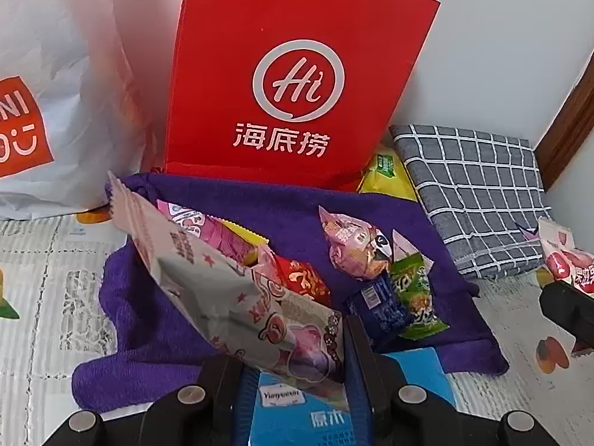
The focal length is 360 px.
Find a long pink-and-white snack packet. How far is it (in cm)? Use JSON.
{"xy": [217, 290], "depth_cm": 8.6}
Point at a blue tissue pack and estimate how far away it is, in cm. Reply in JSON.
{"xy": [306, 438], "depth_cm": 18.4}
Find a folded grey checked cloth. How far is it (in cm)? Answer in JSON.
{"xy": [477, 183], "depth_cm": 50.0}
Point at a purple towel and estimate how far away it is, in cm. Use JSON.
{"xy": [294, 213], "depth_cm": 39.5}
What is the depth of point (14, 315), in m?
0.223
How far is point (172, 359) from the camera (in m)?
0.222
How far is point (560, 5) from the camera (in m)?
0.379
